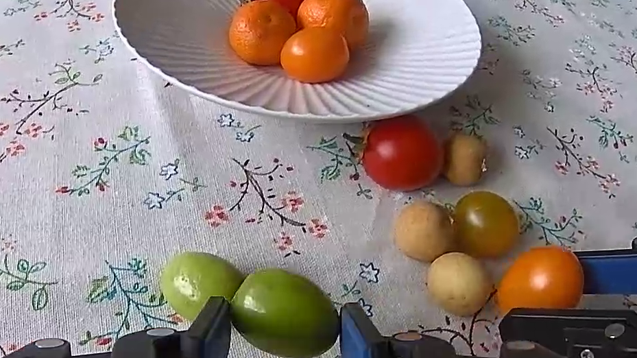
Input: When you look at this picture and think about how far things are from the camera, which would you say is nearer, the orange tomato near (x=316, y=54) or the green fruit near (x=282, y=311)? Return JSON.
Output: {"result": "green fruit"}
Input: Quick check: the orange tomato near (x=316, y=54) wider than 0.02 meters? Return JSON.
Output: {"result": true}
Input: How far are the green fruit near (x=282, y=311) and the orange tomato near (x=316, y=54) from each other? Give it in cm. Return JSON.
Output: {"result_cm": 15.3}
